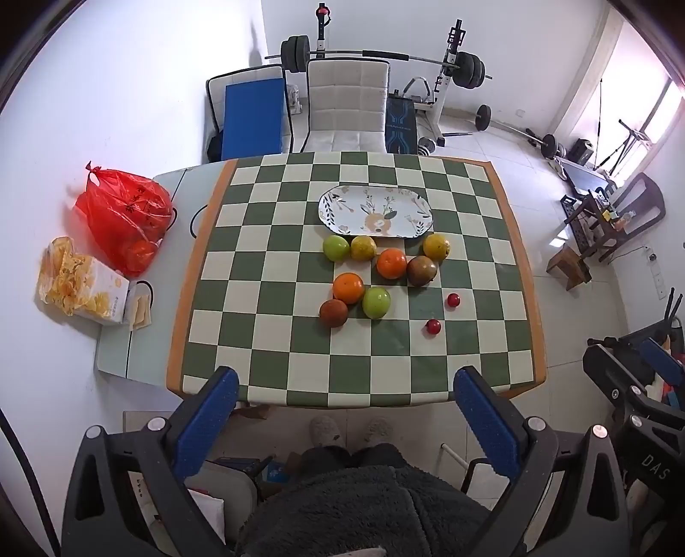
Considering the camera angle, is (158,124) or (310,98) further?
(310,98)

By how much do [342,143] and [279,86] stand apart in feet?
1.421

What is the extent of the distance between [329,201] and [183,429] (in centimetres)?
60.7

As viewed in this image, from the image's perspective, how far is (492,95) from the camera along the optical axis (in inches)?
67.44

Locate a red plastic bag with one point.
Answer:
(122,214)

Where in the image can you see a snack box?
(81, 282)

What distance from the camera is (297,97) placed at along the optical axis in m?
1.874

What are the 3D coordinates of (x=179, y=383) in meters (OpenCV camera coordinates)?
(-0.355, 0.198, 0.458)

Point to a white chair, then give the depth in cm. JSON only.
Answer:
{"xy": [346, 106], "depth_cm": 107.8}

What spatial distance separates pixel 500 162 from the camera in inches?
70.80

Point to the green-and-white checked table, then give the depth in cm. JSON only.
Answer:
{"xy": [265, 342], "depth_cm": 50.0}

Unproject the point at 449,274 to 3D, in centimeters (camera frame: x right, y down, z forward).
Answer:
(23.7, -3.7, 56.3)

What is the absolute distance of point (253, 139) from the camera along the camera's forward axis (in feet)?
3.290

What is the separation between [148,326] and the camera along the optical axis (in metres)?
0.504

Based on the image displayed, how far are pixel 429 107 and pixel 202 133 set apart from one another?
190.0 cm

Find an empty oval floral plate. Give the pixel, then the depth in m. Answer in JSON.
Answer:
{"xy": [375, 211], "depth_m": 0.615}

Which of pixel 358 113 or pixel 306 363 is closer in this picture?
pixel 306 363

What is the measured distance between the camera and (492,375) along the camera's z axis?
1.566 feet

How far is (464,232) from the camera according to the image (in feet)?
2.001

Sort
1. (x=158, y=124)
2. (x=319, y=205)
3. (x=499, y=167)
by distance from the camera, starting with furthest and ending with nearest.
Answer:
(x=499, y=167)
(x=158, y=124)
(x=319, y=205)

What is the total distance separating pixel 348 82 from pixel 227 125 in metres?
0.603

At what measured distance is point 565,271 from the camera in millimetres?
1286
